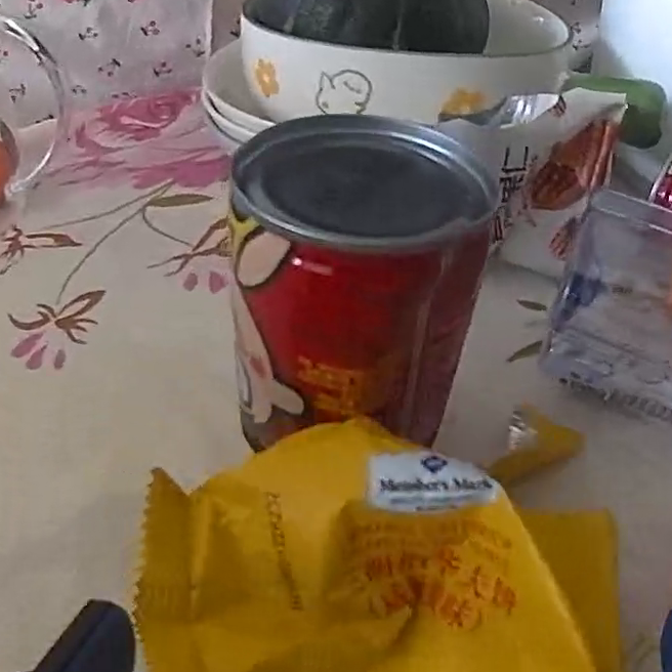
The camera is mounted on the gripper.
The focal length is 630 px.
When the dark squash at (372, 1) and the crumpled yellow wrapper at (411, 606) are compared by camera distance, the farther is the dark squash.
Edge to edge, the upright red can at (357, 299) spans 4.8 centimeters.
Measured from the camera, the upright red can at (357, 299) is 10.5 centimeters away.
